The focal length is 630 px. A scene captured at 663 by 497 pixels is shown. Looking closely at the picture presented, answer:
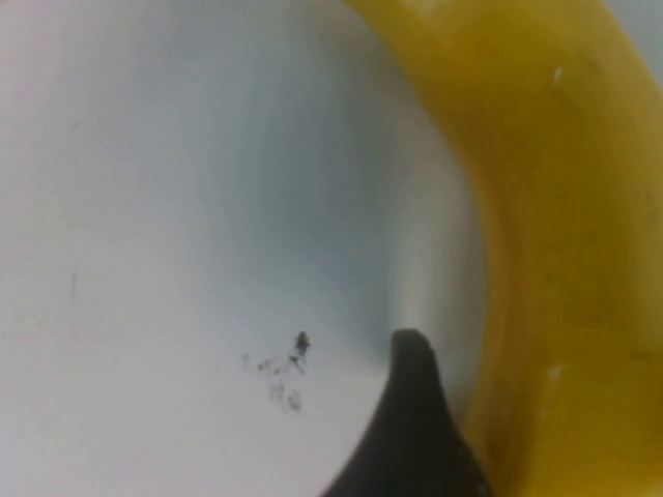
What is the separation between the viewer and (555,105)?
14.4 centimetres

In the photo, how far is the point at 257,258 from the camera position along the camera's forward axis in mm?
140

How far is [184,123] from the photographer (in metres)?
0.137

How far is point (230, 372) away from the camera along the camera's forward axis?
14.0 cm

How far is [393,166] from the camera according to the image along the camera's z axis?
0.471ft

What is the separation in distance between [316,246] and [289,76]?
3.8 cm

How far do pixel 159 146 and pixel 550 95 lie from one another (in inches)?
3.47

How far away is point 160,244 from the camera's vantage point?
0.449 ft

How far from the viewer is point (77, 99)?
5.24 inches

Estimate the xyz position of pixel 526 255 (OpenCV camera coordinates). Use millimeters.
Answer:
(46, -2, 146)

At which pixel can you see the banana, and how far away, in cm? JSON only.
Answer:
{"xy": [558, 237], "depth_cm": 14.3}

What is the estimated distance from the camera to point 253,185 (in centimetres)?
13.9

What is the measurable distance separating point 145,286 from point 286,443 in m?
0.047

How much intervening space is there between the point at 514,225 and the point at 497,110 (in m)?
0.026

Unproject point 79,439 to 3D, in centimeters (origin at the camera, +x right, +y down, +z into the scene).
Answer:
(-5.3, 3.8, 13.5)
